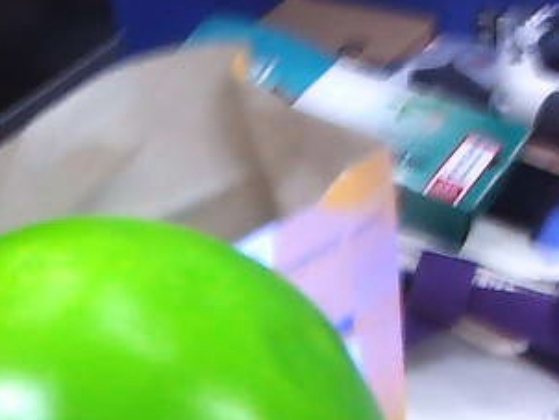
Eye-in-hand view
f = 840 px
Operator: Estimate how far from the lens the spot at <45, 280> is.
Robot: 8.8 centimetres
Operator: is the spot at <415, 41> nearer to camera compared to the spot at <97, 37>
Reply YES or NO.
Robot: NO
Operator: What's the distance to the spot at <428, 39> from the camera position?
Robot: 85.5 centimetres
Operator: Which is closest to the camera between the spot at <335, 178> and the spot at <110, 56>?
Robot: The spot at <335, 178>
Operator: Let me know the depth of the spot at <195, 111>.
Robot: 33.8 centimetres
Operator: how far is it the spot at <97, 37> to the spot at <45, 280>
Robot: 48.7 centimetres
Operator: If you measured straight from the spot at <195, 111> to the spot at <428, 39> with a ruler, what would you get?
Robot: 56.2 centimetres
